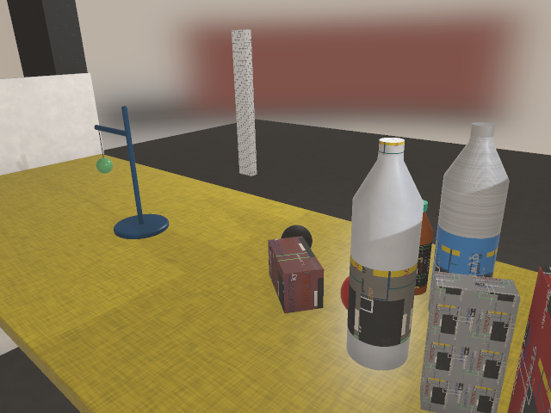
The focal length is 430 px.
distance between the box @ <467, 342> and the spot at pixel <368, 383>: 15.4 centimetres.
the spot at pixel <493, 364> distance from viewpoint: 47.8 centimetres.
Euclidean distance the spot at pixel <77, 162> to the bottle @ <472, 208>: 155.0 centimetres.
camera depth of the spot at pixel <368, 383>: 57.0 centimetres.
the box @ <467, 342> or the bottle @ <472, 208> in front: The box.
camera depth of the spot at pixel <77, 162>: 171.4 centimetres.
